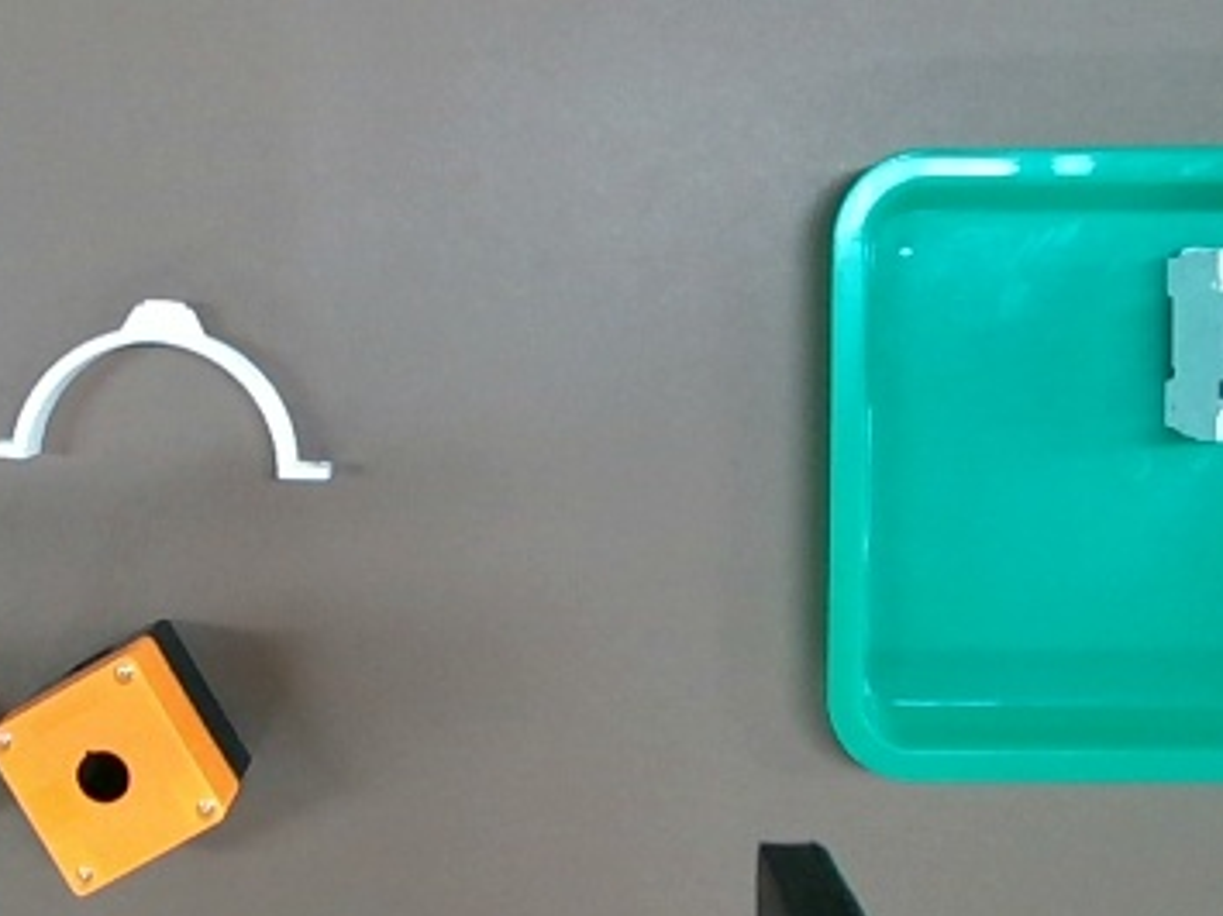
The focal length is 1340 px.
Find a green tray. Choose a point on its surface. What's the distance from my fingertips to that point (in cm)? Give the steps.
Where the fingertips would meet: pixel (364, 872), depth ≈ 16.4 cm
Green tray: pixel (1076, 590), depth ≈ 57.7 cm
Ahead = object depth - fingertip depth = 57.7 - 16.4 = 41.3 cm
Right of the fingertips ≈ 28.2 cm
Down from the fingertips ≈ 2.9 cm
Distance = √(ahead² + right² + down²) = √(41.3² + 28.2² + 2.9²) = 50.1 cm
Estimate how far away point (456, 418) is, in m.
0.584
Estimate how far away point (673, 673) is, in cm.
58.9
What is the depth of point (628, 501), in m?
0.584
